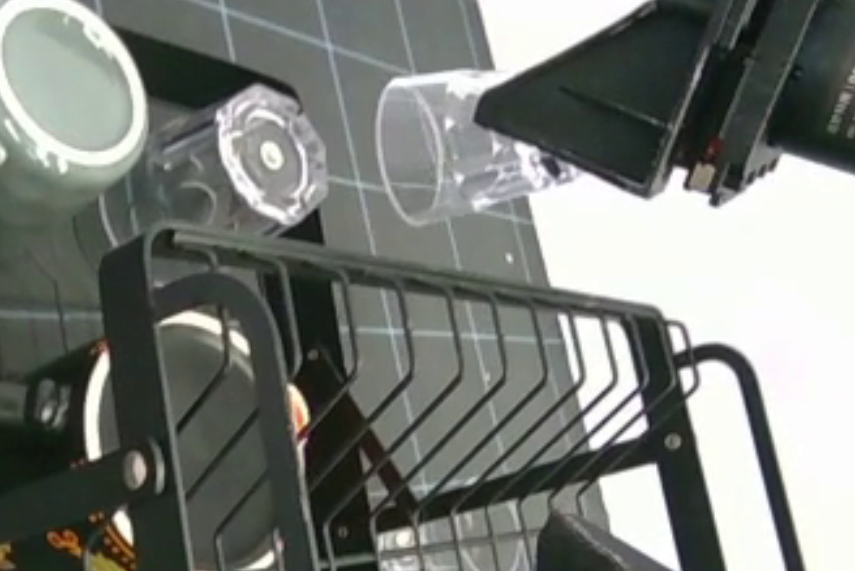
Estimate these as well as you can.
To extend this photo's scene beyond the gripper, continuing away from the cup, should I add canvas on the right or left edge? left
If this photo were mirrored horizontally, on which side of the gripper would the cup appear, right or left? left
